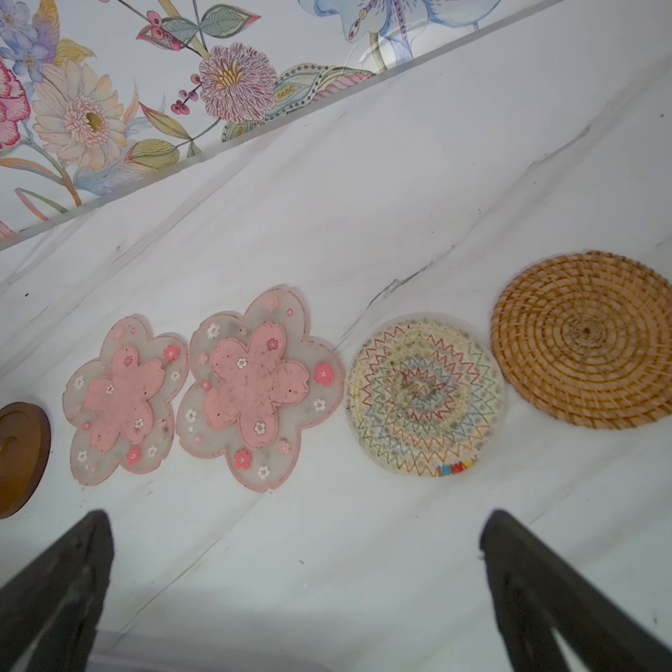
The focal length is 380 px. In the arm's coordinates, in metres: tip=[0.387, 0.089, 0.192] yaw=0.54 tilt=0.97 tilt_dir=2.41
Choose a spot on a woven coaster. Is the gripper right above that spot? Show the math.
Woven coaster: at (600, 341)
Going straight down, the gripper lands at: (396, 515)
Error right in the image ≈ 0.134 m
Error up in the image ≈ 0.090 m
Image right, in the arm's axes = (cos(yaw), sin(yaw)) = (cos(0.54), sin(0.54)) = (0.858, 0.514)
Image up, in the arm's axes = (-sin(yaw), cos(yaw)) = (-0.514, 0.858)
Move = error right · image right + error up · image up = 0.134 · (0.858, 0.514) + 0.090 · (-0.514, 0.858) = (0.069, 0.146) m
New position = tip + move = (0.387, 0.089) + (0.069, 0.146) = (0.456, 0.235) m
Distance to move = √(0.069² + 0.146²) = 0.161 m
Lined up (within 0.02 m)? 0.161 ≥ 0.02, so no
